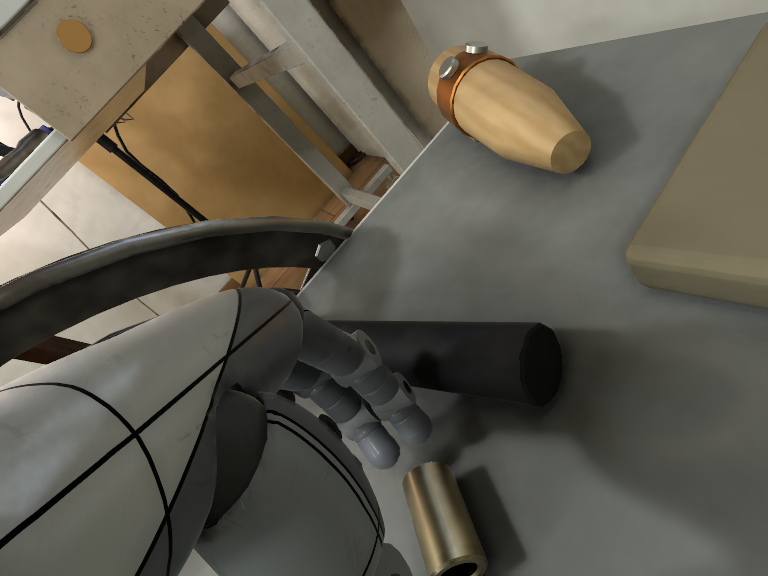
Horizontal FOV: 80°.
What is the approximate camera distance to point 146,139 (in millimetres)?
1411

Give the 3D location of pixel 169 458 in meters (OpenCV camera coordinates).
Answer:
(-0.030, 0.024, 0.065)

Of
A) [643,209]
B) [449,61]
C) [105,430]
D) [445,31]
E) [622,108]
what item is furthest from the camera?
[445,31]

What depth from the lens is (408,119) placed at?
124.5 centimetres

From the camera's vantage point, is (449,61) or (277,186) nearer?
(449,61)

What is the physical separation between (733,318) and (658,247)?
35 millimetres

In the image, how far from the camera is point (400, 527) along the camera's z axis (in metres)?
0.200

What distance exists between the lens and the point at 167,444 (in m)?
0.065

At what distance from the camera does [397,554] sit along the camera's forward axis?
4.20 inches

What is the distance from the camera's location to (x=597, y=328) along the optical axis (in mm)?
197

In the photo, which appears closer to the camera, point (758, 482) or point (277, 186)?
point (758, 482)

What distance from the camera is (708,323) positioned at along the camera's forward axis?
0.555ft

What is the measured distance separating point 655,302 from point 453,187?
18.6 centimetres

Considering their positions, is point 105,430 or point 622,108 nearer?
point 105,430

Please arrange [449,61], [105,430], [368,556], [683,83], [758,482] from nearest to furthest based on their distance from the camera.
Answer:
[105,430]
[368,556]
[758,482]
[683,83]
[449,61]

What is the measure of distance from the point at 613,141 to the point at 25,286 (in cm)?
34.4

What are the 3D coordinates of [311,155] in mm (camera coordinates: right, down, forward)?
(-192, -350, 1207)

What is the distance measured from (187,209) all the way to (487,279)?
1.176m

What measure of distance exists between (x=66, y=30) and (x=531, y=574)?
617 mm

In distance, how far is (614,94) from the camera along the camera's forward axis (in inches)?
11.29

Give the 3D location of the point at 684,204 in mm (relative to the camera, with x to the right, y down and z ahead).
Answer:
(116, -32, 176)

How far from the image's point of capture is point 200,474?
69 millimetres

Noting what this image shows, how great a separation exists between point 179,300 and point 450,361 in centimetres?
163.3
